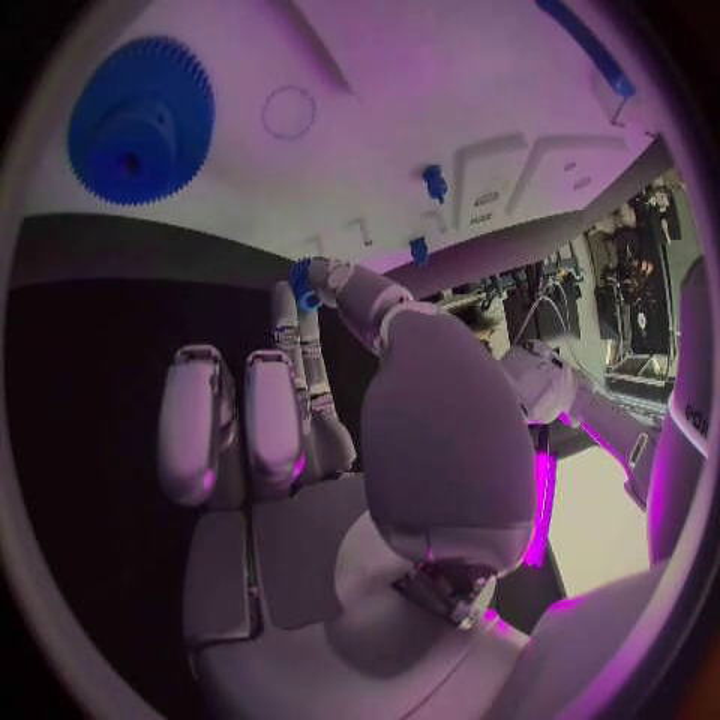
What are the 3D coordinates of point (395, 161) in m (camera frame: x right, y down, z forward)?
(0.025, -0.101, 0.103)

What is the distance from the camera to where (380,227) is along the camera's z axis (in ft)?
0.581

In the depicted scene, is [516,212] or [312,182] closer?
[312,182]

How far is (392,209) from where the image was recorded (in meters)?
0.153

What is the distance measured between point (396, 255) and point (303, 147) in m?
0.193

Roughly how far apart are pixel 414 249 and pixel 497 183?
11.1 centimetres

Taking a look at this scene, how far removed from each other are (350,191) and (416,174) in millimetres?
48

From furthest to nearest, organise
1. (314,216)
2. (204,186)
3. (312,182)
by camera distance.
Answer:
(314,216) > (312,182) > (204,186)

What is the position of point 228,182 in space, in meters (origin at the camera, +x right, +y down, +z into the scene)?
(-0.068, -0.077, 0.080)

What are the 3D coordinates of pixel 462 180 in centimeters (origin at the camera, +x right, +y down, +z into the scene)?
(8.1, -10.8, 11.6)

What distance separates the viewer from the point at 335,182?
11.0 cm

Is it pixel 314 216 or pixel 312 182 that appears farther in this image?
pixel 314 216

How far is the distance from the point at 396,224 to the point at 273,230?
11.4 centimetres

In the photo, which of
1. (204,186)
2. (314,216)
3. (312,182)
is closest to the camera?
(204,186)

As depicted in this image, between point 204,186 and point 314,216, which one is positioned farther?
point 314,216

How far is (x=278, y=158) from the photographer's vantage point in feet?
0.263

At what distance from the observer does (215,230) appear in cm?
10.9

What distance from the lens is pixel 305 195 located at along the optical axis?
11.4cm

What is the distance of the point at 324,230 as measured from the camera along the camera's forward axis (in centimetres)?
15.8

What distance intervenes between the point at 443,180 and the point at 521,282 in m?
0.901

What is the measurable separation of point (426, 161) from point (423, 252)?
115 mm

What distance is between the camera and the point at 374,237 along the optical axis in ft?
0.638

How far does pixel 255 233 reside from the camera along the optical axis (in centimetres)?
13.1
